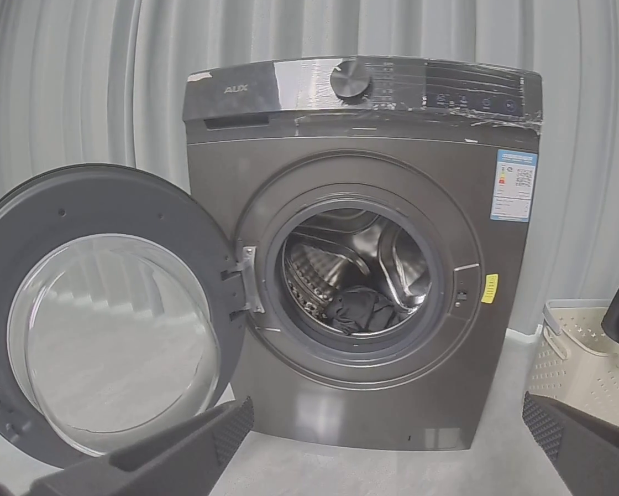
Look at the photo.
[INFO] the surface at (493, 281) z-depth: 41.8 cm
[INFO] the surface at (289, 278) depth from viewpoint: 62.0 cm
[INFO] which farther the surface at (412, 30) or the surface at (492, 198): The surface at (412, 30)
[INFO] distance camera to the surface at (583, 194): 75.2 cm
[INFO] measured distance the surface at (583, 194) to the surface at (492, 198): 82.8 cm
[INFO] 3D dist the surface at (374, 6) to the surface at (289, 278): 91.9 cm
[INFO] depth reading for the surface at (326, 485): 56.6 cm
[INFO] camera depth of the surface at (374, 6): 78.3 cm
